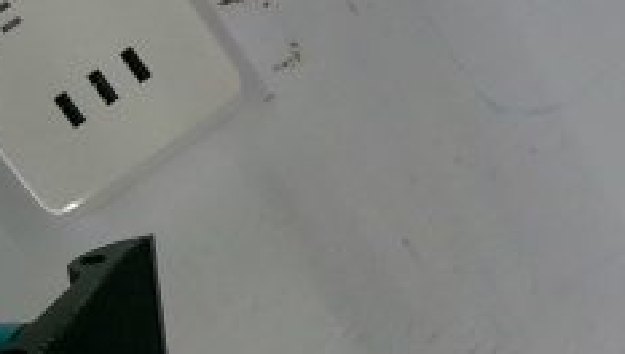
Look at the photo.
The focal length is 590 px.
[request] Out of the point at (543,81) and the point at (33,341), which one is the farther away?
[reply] point at (543,81)
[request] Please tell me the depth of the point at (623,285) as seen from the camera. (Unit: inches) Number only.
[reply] 10.1
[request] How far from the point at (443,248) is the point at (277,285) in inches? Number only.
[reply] 2.9
